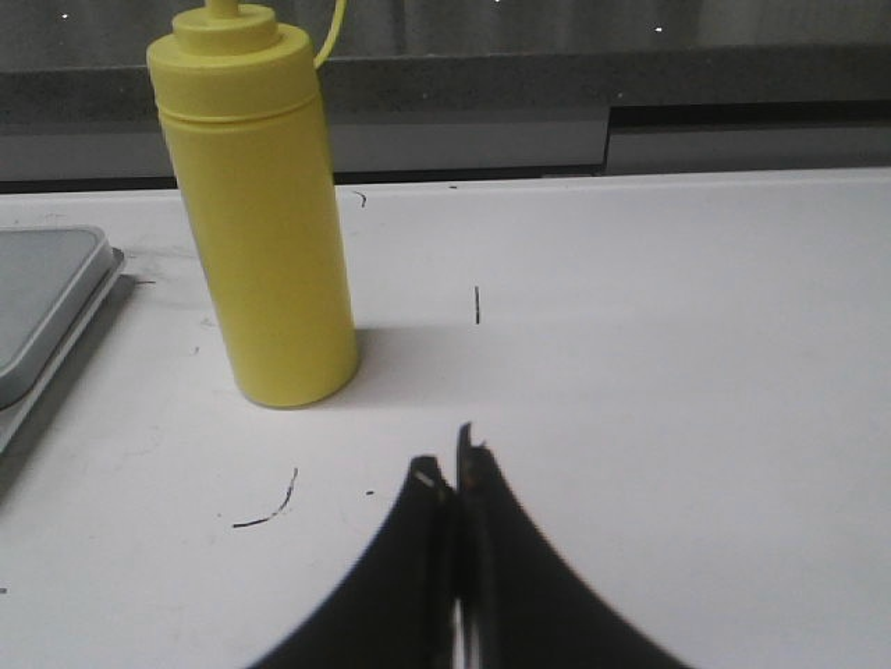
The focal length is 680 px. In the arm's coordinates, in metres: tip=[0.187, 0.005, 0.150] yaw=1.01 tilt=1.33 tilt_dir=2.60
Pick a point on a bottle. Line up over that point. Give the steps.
Bottle: pixel (265, 211)
Going straight down, the gripper lands: below the picture
Gap right in the picture ≈ -0.075 m
Gap up in the picture ≈ 0.169 m
Picture right, in the arm's axes = (cos(yaw), sin(yaw)) = (cos(1.01), sin(1.01)) = (0.532, 0.847)
Picture up, in the arm's axes = (-sin(yaw), cos(yaw)) = (-0.847, 0.532)
Move = gap right × picture right + gap up × picture up = -0.075 × (0.532, 0.847) + 0.169 × (-0.847, 0.532) = (-0.183, 0.026) m
Goal = tip + move = (0.187, 0.005) + (-0.183, 0.026) = (0.004, 0.031) m
Length of the move = √((-0.183)² + 0.026²) = 0.185 m
Lined up already (within 0.02 m)? 0.185 ≥ 0.02, so no
